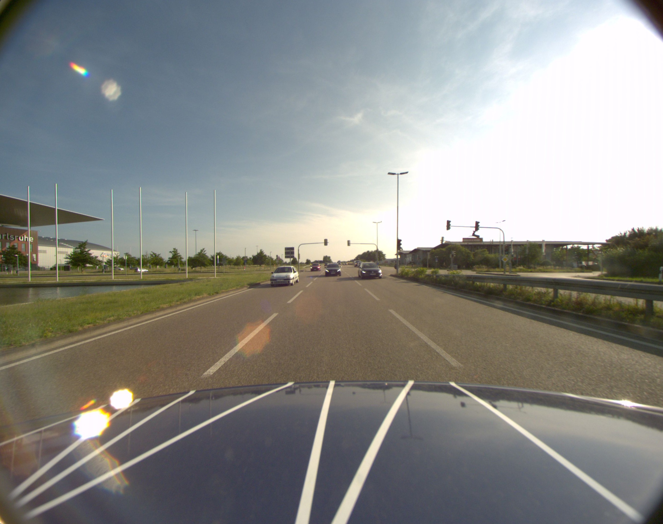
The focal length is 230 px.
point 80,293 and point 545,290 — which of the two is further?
point 80,293

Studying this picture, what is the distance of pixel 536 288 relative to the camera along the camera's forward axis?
7.25 m

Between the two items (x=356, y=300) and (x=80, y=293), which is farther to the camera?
(x=80, y=293)

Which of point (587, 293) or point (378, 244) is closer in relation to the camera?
point (587, 293)

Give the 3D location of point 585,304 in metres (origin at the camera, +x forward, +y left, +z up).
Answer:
(6.01, -6.51, -1.04)

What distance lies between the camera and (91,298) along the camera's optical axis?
45.4ft

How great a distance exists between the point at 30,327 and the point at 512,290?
16.8m

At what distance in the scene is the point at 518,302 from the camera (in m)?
7.59

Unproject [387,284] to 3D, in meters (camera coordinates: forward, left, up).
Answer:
(16.42, -3.88, -1.37)

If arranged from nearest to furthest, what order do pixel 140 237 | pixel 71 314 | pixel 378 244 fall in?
pixel 71 314 → pixel 140 237 → pixel 378 244

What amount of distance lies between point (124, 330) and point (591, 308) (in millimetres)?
12461

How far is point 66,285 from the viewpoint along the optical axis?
2696 centimetres

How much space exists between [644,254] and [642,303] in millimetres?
30936

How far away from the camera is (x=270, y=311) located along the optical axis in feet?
27.5

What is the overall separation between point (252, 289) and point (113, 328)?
389 inches

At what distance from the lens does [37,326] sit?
8.07 meters

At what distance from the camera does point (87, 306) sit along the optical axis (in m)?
11.3

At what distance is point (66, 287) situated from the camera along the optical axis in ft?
88.5

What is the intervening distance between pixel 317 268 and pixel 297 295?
3151cm

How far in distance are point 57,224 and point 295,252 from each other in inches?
1259

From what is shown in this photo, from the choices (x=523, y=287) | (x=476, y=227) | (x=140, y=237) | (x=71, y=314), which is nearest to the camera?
(x=523, y=287)

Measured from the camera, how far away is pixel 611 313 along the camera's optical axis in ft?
17.3

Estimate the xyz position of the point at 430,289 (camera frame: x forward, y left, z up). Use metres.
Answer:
(12.79, -5.34, -1.37)
